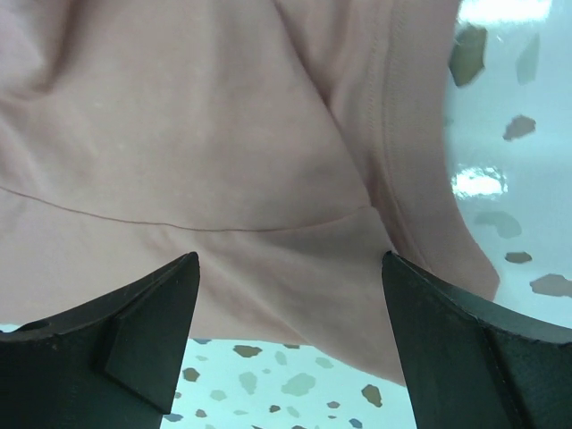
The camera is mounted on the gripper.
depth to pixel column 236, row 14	140 mm
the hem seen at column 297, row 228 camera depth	174 mm
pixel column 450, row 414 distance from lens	86 mm
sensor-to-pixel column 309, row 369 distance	217 mm
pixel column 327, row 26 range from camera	134 mm
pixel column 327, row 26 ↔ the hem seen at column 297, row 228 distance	89 mm
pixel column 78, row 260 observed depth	221 mm
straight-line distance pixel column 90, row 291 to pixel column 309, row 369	152 mm
